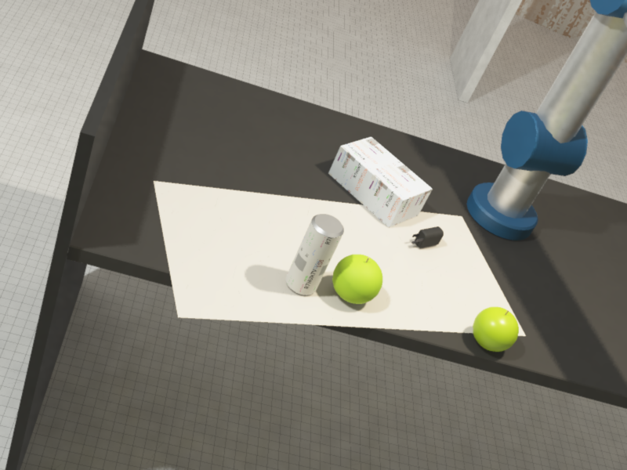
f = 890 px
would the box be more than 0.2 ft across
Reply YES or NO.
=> YES
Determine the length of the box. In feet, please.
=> 0.6 ft
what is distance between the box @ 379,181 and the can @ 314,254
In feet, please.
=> 1.0 ft
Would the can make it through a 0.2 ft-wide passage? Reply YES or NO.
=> YES
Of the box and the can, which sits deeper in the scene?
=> the box
